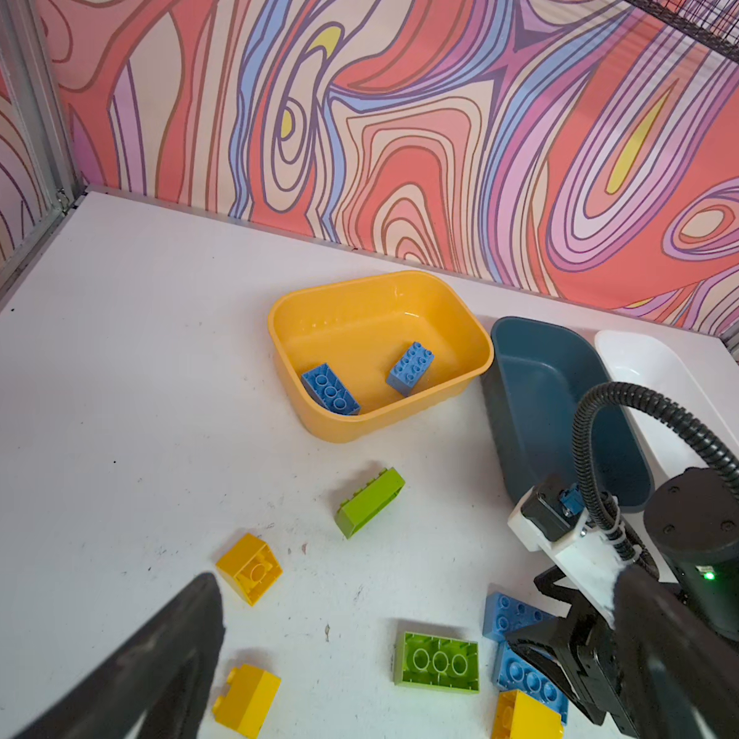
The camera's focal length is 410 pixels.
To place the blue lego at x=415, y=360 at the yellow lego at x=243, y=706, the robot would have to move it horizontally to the left in the image.
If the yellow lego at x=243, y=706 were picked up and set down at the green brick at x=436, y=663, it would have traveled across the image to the right.
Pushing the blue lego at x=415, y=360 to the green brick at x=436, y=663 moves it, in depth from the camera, closer
